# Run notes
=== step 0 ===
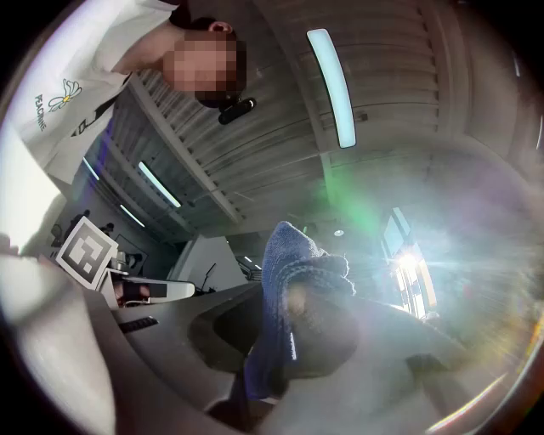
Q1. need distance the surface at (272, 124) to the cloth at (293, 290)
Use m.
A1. ~1.84 meters

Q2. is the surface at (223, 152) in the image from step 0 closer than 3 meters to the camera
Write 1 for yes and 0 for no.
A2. 1

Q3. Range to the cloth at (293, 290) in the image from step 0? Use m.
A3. ~0.09 meters

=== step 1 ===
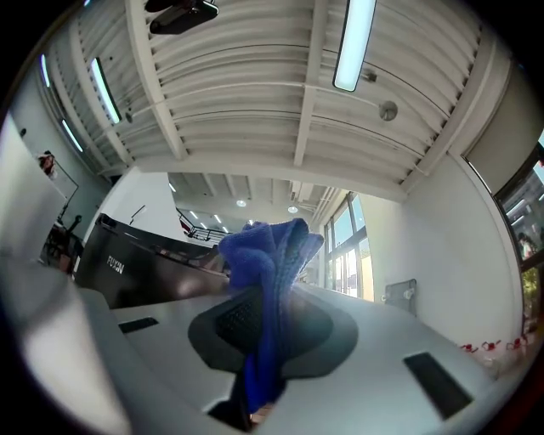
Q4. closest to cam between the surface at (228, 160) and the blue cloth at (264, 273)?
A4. the blue cloth at (264, 273)

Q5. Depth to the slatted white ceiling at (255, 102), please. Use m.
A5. ~1.19 meters

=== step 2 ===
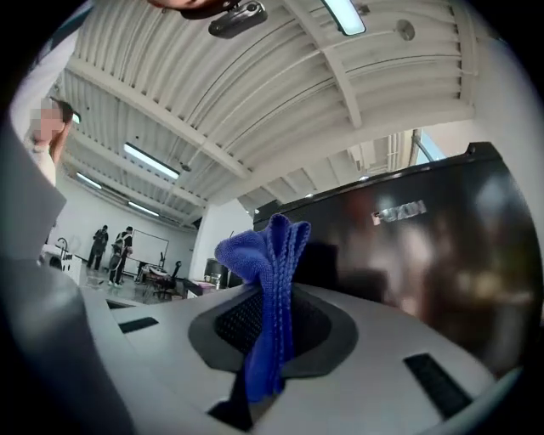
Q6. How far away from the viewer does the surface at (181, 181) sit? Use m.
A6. ~2.65 meters

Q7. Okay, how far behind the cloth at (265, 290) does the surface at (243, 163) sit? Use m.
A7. ~2.11 meters

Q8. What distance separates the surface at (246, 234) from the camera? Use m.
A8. ~0.11 meters

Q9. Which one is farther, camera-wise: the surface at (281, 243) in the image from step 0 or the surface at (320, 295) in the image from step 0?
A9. the surface at (281, 243) in the image from step 0

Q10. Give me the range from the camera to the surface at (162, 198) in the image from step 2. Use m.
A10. ~3.31 meters

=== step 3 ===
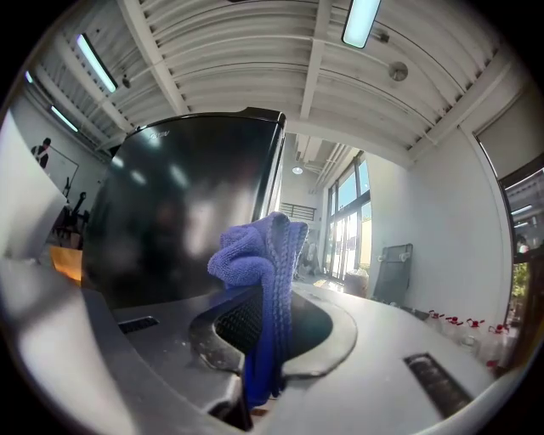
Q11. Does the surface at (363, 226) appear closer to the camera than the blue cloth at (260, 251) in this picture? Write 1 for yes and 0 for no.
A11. 0

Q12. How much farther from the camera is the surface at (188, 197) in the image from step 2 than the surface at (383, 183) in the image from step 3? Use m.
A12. 0.71 meters

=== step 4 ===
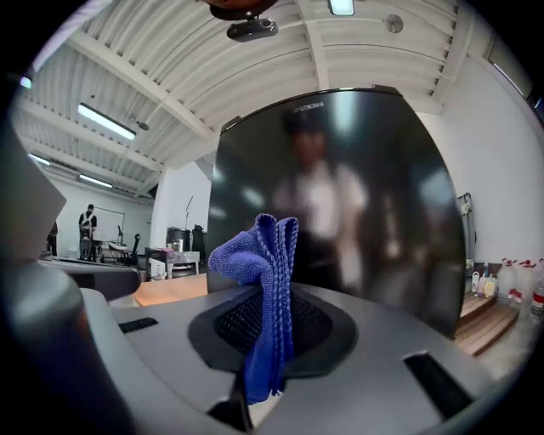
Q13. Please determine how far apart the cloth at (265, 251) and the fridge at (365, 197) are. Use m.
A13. ~0.12 meters

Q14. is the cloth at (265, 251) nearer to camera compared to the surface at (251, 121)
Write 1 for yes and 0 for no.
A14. 1

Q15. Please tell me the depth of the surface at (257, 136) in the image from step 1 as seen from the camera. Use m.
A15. ~1.58 meters

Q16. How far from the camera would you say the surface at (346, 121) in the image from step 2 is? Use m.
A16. ~1.34 meters

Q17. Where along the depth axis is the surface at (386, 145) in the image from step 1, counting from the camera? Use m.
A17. ~1.30 meters

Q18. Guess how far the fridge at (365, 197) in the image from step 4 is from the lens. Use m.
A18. ~0.12 meters

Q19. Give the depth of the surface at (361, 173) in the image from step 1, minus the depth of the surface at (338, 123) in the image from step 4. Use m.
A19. 1.56 meters

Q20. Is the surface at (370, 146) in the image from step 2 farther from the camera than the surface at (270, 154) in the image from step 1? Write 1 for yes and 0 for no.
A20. 1

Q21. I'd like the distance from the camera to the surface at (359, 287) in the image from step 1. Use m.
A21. ~3.03 meters

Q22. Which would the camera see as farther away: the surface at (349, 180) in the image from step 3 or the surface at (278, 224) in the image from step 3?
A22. the surface at (349, 180) in the image from step 3

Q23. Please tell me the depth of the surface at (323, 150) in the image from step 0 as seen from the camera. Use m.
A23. ~1.43 meters

